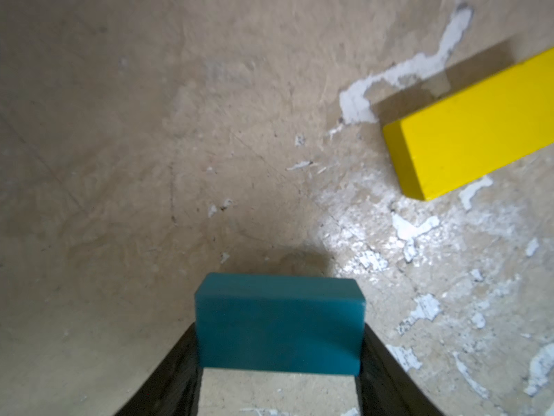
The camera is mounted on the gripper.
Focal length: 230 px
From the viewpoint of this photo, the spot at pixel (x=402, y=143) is 8.4 centimeters away.
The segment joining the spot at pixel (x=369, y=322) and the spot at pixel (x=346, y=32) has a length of 11.7 centimeters.
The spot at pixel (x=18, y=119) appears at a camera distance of 9.4 centimeters.
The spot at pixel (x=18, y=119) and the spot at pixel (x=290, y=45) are 11.1 centimeters apart.
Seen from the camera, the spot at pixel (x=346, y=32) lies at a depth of 8.9 centimeters.
